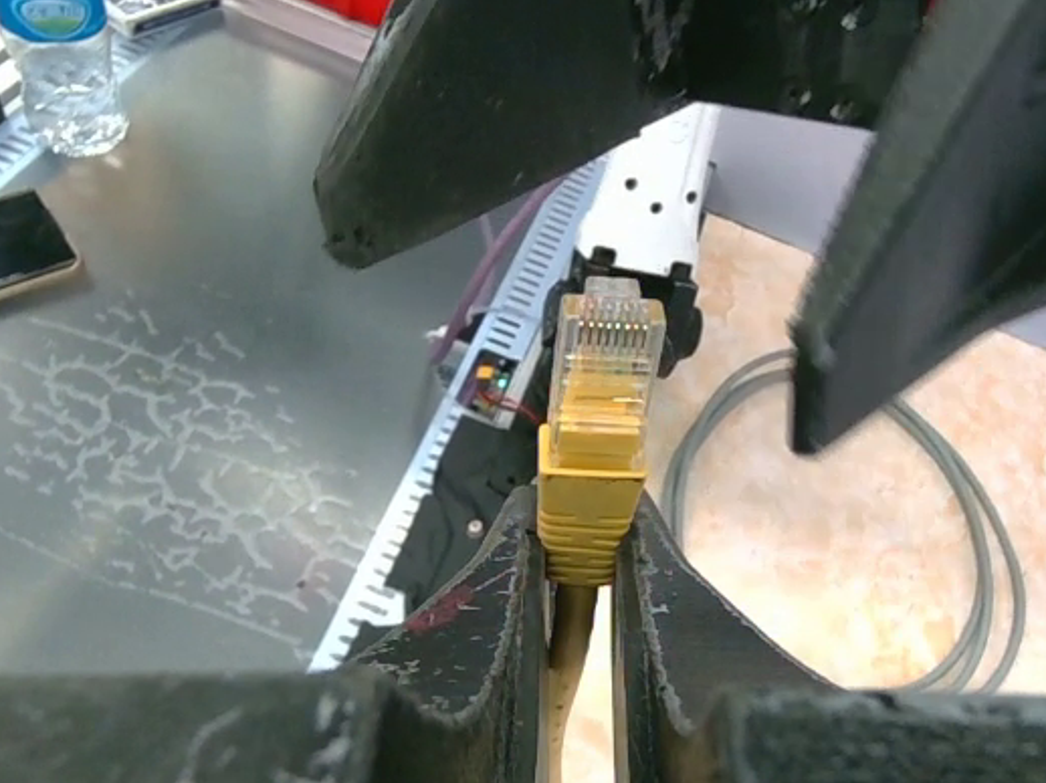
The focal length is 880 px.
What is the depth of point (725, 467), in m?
0.631
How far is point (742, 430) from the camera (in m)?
0.655
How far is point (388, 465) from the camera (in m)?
0.559
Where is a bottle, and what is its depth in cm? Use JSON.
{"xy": [85, 118], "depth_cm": 61.4}
